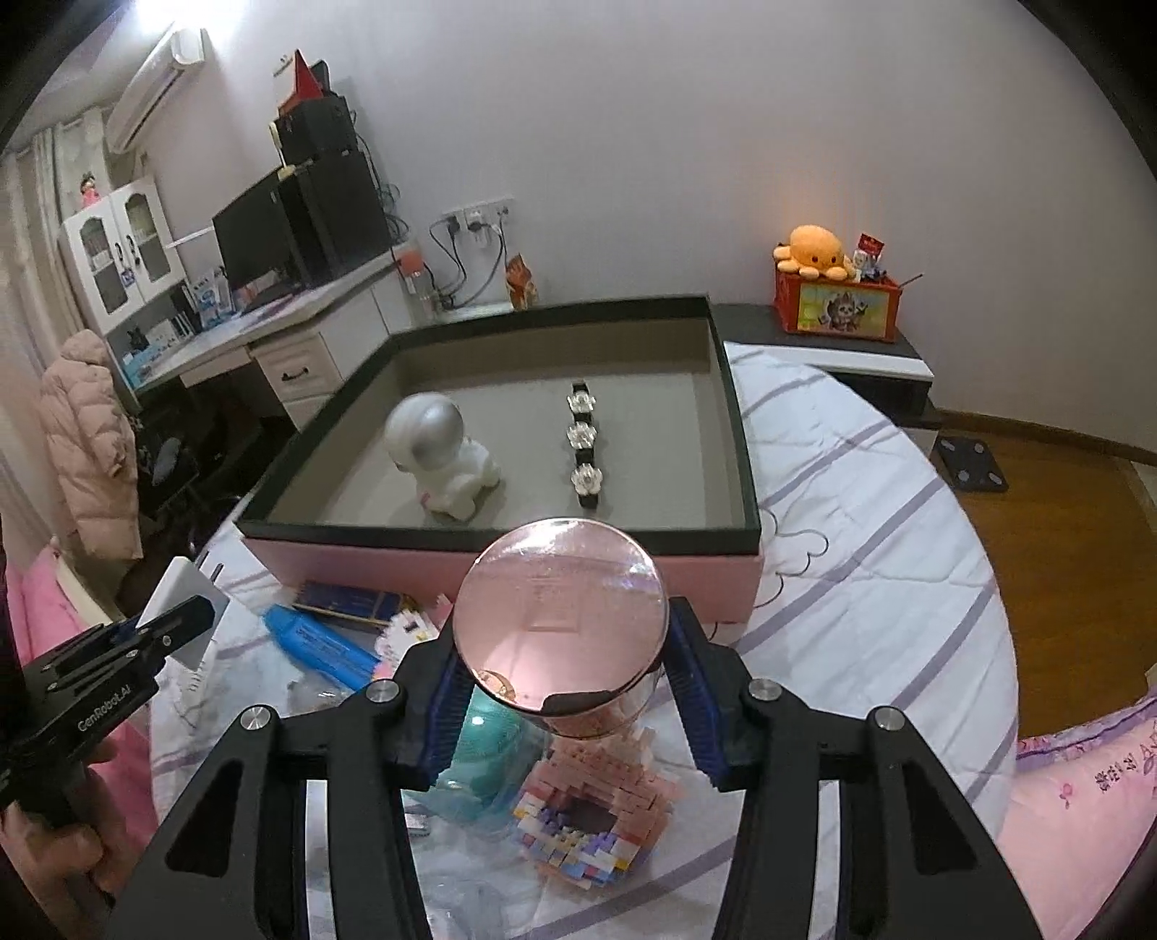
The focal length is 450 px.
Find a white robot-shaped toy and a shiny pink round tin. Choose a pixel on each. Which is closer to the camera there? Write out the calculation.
White robot-shaped toy: at (427, 442), depth ≈ 22.3 cm
Shiny pink round tin: at (560, 612), depth ≈ 9.0 cm
Depths: 9.0 < 22.3
Answer: shiny pink round tin
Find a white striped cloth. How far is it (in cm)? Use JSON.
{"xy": [894, 614], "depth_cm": 16.0}
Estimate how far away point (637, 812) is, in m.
0.115
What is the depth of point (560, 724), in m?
0.086
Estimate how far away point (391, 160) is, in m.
1.032
